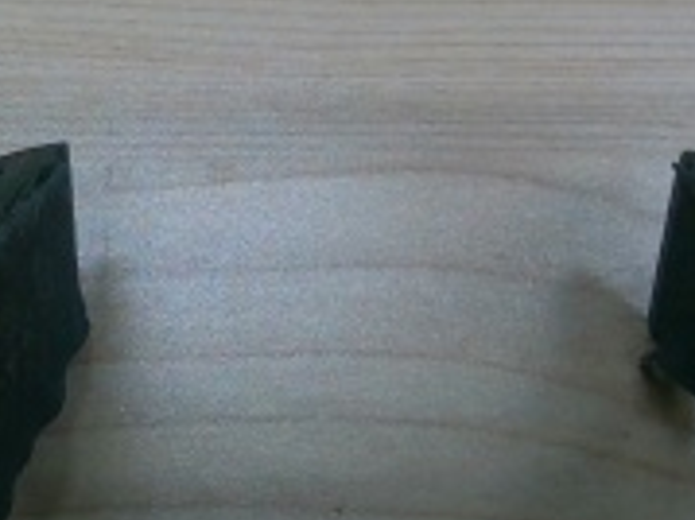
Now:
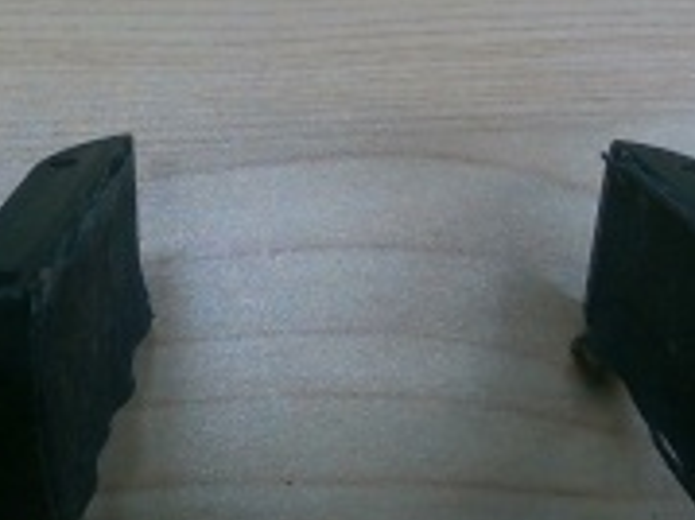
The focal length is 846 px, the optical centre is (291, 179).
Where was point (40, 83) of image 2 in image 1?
[96, 78]
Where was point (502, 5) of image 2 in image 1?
[575, 19]
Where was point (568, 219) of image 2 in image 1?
[638, 248]
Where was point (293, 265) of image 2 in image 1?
[349, 282]
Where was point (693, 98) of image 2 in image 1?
out of view
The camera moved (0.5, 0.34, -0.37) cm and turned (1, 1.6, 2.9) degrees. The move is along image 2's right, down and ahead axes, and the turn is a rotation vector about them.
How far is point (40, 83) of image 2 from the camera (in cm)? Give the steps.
In image 1: (96, 78)
Lens distortion: small
Without the rotation = (96, 78) rotated by (-1, -1.6, -2.9) degrees = (67, 103)
Parallax in x = 67 − 40 = 27 px
Pixels from centre = 67 − 291 = -224 px
Depth = (focal length × move right − pixels from centre × move ahead) / parallax = (846 × 0.5 − (-224) × (-0.37)) / 27 = (423 − 82.88) / 27 = 340.12 / 27 = 12.6 cm
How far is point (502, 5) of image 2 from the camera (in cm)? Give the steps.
In image 1: (575, 19)
Lens distortion: small
Without the rotation = (575, 19) rotated by (-1, -1.6, -2.9) degrees = (540, 22)
Parallax in x = 540 − 502 = 38 px
Pixels from centre = 540 − 291 = 249 px
Depth = (focal length × move right − pixels from centre × move ahead) / parallax = (846 × 0.5 − 249 × (-0.37)) / 38 = (423 − (-92.13)) / 38 = 515.13 / 38 = 13.6 cm
